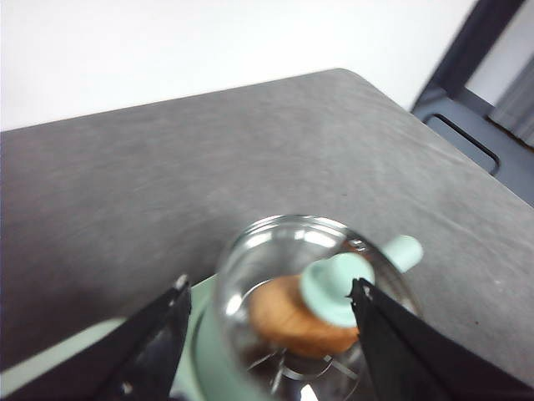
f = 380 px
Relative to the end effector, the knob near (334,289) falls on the right.
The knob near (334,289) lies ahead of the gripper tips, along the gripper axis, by 10cm.
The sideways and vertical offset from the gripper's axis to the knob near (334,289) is 4cm right and 6cm down.
